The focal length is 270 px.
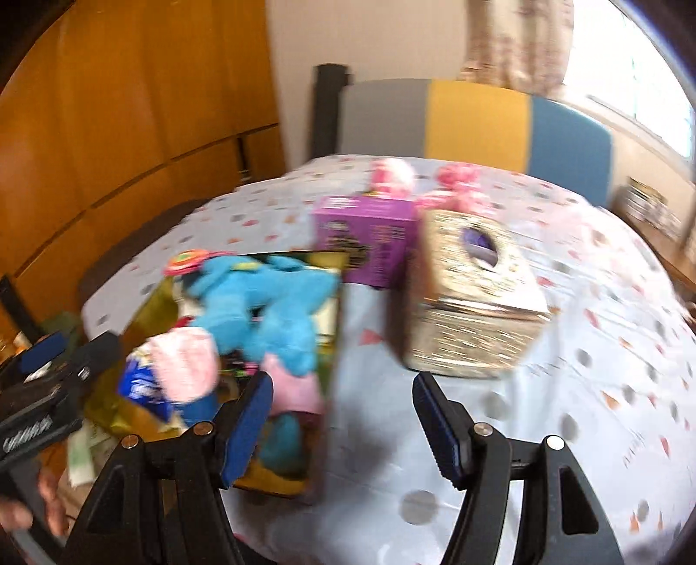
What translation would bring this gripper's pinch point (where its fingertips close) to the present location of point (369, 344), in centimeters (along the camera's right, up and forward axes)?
(2.8, -0.8, 15.7)

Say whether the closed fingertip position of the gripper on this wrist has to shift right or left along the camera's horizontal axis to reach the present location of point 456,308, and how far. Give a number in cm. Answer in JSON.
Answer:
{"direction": "right", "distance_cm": 8.6}

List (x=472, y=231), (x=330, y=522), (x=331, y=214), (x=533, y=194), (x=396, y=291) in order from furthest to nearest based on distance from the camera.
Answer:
(x=533, y=194) > (x=396, y=291) > (x=331, y=214) > (x=472, y=231) > (x=330, y=522)

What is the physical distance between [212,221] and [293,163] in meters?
1.086

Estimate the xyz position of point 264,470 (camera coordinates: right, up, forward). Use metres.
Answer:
(-0.066, -0.143, 0.189)

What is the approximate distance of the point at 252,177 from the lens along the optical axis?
4.061 ft

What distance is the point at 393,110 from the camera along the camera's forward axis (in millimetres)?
822

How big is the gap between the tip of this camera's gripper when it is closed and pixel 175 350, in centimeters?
11.8

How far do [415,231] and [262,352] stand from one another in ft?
0.675

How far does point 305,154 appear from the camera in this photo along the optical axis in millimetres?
1390

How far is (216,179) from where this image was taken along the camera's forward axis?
1049 millimetres

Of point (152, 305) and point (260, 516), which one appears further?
point (152, 305)

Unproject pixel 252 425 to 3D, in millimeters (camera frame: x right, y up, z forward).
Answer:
(-34, -46, 90)

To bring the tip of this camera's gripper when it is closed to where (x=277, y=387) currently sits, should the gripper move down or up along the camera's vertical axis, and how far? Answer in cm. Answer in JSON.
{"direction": "down", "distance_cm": 2.8}

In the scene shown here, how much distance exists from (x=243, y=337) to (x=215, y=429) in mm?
157

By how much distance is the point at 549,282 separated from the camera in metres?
0.340

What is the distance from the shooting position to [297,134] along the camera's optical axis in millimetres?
1316

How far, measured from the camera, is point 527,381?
23.1cm

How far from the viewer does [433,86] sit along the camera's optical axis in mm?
708

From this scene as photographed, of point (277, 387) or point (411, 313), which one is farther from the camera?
point (411, 313)

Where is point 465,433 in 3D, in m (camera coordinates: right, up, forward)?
(0.039, -0.042, 0.072)

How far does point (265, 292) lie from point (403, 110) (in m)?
0.952

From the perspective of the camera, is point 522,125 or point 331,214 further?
point 522,125

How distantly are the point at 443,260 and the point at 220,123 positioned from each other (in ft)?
4.122

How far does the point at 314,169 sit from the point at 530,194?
67.5 cm

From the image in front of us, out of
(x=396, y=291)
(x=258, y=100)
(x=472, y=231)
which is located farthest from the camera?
(x=258, y=100)

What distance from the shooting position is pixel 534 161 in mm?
652
